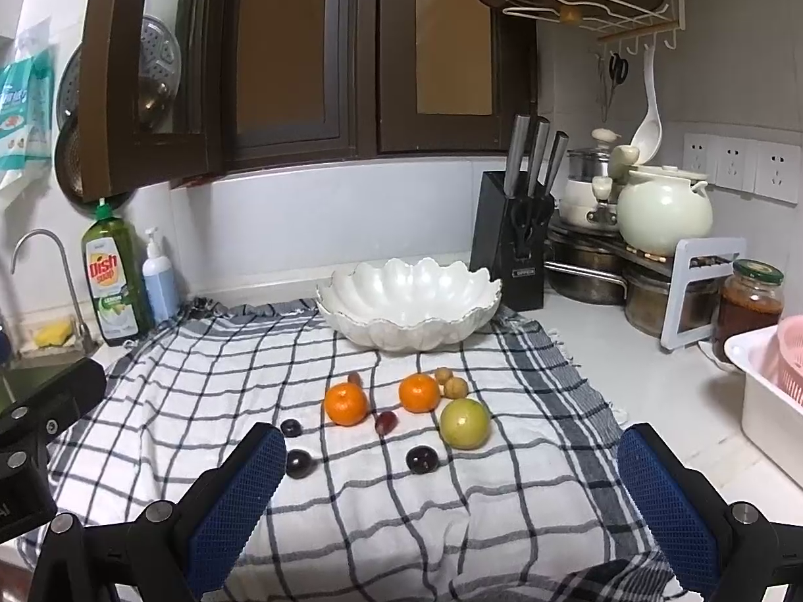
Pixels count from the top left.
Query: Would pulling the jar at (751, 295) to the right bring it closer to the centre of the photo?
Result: No
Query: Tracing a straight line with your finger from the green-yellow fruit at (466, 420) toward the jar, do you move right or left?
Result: Right
